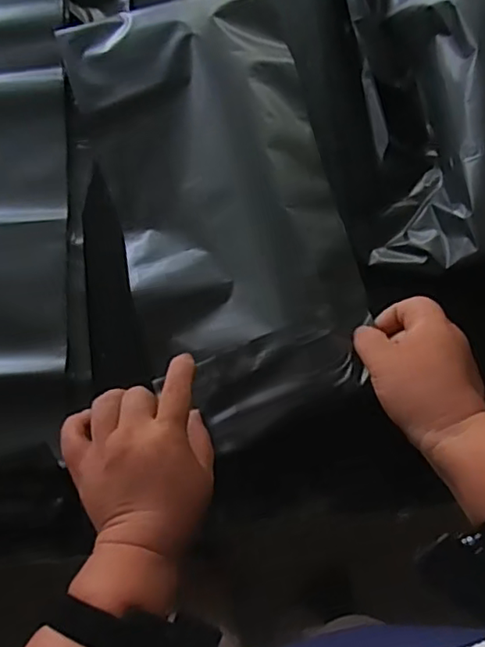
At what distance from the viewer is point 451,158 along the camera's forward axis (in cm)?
49.0

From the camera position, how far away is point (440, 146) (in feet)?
1.688

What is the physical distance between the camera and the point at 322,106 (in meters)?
0.540

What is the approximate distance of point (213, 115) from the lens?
0.497 meters

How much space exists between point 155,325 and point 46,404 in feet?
0.346

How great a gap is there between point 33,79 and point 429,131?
37.1 cm

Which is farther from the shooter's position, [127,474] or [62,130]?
[62,130]

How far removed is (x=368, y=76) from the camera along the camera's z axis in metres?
0.543

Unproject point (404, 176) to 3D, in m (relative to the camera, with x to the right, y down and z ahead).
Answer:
(0.144, -0.131, 0.517)

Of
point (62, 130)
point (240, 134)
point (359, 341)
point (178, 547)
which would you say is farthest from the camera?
point (62, 130)

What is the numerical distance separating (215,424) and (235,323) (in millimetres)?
82

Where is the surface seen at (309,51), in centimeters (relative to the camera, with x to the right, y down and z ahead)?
(6.5, -26.2, 56.1)

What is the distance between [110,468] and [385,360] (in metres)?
0.201

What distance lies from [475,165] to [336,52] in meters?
0.194

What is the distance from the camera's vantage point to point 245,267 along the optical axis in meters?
0.474

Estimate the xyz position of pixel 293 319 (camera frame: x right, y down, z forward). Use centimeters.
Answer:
(3.9, -0.3, 44.5)

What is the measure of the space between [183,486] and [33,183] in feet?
1.007

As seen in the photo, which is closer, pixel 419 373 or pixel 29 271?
pixel 419 373

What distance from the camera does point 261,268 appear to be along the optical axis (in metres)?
0.469

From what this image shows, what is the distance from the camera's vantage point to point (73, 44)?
53.7 cm

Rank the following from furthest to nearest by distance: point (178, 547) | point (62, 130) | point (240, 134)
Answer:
1. point (62, 130)
2. point (240, 134)
3. point (178, 547)

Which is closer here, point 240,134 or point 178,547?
point 178,547

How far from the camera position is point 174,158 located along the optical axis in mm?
510
